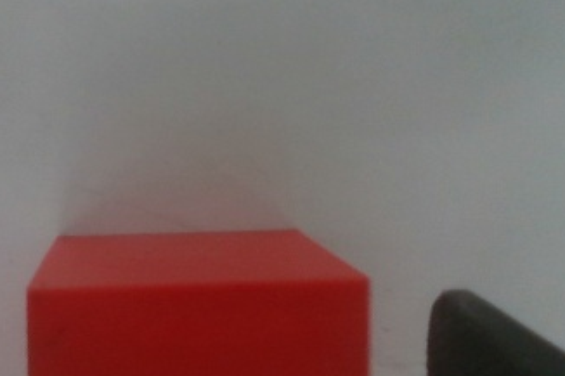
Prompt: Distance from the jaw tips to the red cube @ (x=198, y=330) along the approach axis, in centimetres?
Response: 0.6 cm forward.

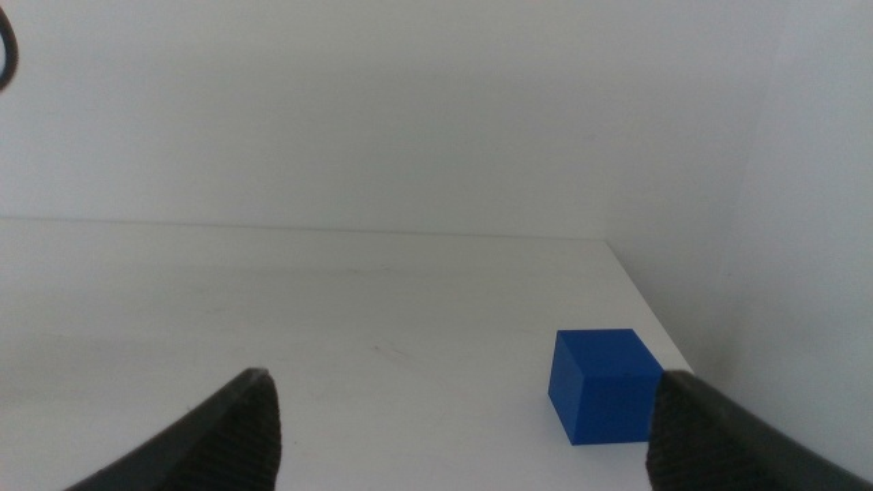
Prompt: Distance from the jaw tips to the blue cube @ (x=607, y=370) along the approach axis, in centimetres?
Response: 21.3 cm forward.

